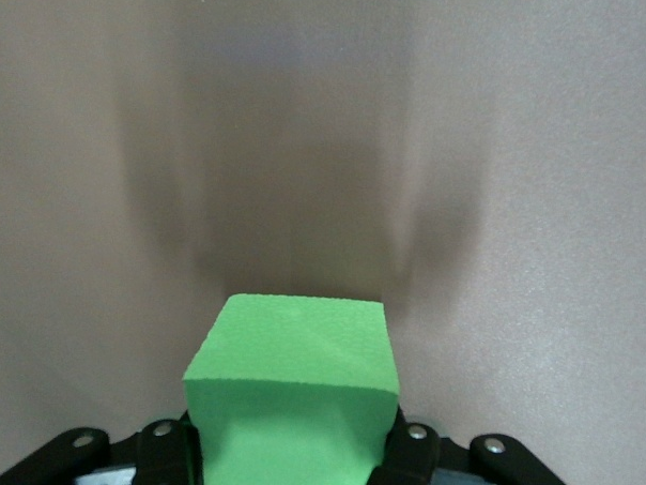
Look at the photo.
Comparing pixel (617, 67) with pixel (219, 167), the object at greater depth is pixel (219, 167).
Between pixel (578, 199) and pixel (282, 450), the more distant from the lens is pixel (578, 199).
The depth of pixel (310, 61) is 15.1 cm.
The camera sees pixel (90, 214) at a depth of 19.5 cm.
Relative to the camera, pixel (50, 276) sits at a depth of 21.1 cm.
